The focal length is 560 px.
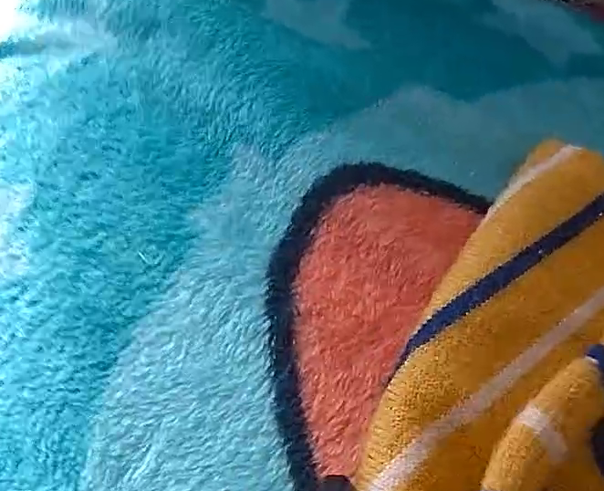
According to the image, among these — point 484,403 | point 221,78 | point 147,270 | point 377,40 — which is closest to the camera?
point 484,403

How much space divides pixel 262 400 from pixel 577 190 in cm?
10.5

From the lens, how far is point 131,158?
0.187m

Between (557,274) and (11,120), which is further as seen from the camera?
(11,120)

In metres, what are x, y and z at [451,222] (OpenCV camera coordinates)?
(0.044, -0.007, 0.165)

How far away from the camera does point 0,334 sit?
0.153 metres

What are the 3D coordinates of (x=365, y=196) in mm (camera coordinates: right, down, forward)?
(19, -15, 171)

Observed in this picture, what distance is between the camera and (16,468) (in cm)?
13.0

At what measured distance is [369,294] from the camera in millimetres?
154

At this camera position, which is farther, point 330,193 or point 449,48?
point 449,48

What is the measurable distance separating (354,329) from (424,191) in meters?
0.051

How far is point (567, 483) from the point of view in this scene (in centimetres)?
9.9

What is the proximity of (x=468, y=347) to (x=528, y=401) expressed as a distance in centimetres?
1.8

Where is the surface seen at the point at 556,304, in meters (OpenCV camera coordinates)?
(0.062, 0.013, 0.126)

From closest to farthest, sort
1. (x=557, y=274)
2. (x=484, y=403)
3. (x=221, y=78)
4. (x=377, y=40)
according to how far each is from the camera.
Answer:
(x=484, y=403), (x=557, y=274), (x=221, y=78), (x=377, y=40)

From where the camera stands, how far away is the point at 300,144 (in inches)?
7.13

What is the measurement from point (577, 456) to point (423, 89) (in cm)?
13.9

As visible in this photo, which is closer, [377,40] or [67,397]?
[67,397]

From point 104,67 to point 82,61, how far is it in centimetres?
1.5

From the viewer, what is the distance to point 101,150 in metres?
0.191

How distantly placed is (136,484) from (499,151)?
0.153 m

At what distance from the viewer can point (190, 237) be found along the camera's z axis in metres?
0.168

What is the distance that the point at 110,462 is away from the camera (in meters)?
0.131
